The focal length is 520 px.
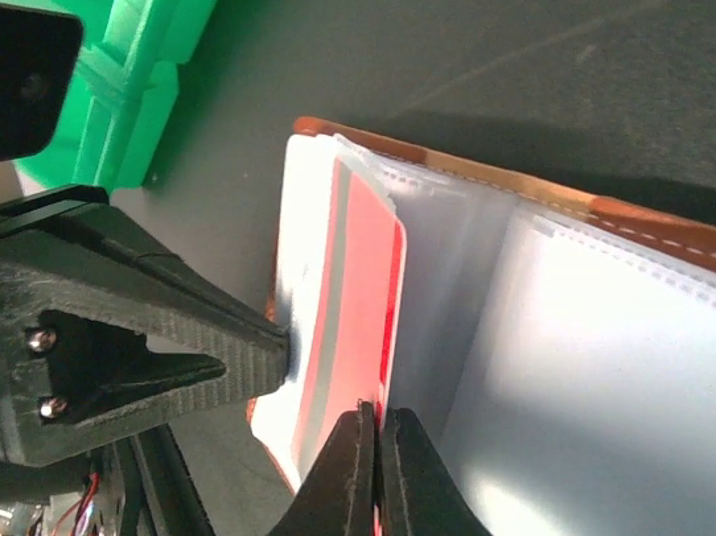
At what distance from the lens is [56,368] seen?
0.142m

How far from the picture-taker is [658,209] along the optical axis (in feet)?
0.243

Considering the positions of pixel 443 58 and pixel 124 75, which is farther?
pixel 124 75

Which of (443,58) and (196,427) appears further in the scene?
(196,427)

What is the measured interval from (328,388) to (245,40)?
0.542 feet

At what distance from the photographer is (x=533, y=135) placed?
9.3 cm

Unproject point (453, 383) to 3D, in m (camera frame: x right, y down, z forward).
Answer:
(0.018, 0.021, 0.095)

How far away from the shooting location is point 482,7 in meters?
0.106

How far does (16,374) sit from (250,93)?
13.2cm

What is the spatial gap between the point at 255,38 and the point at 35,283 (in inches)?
5.30

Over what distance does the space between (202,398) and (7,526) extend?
725 mm

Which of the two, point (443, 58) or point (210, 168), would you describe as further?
point (210, 168)

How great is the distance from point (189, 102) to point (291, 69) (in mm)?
127

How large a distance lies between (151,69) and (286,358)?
184 mm

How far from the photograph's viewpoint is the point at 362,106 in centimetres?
14.1

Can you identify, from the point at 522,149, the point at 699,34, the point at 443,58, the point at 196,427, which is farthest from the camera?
the point at 196,427

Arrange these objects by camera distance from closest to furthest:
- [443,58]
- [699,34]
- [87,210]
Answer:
[699,34], [443,58], [87,210]

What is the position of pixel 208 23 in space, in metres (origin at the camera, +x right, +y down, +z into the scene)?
(-0.078, -0.128, 0.267)

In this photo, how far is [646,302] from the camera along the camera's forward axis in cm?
7.1

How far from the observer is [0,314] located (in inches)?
5.14

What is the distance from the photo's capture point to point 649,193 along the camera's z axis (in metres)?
0.075

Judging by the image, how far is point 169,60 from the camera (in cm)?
26.4

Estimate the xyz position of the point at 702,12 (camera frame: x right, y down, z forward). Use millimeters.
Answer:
(48, -36, 71)
